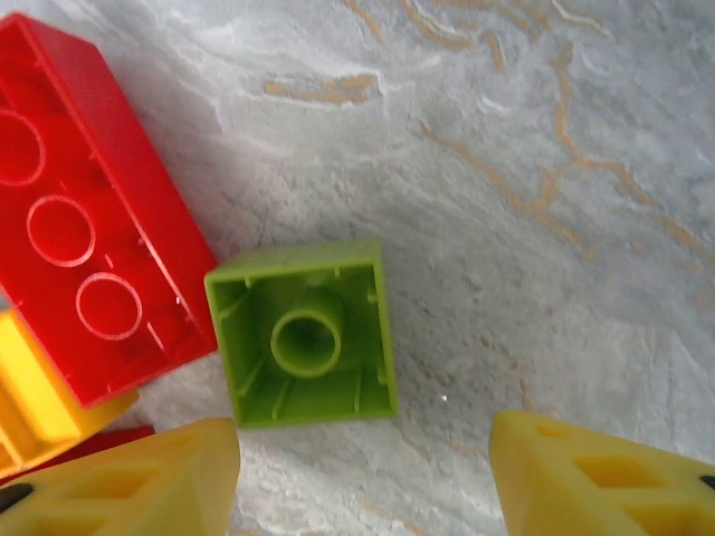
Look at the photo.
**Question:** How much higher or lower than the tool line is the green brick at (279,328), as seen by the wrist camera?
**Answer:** Up by 27 mm

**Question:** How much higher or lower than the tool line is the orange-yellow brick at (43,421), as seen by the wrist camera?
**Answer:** Up by 4 mm

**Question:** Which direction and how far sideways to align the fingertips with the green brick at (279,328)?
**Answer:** Left by 16 mm

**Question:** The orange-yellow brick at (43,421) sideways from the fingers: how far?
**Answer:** Left by 67 mm

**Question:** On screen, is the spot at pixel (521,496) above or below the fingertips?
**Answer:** Below

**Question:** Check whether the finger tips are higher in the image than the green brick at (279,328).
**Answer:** No

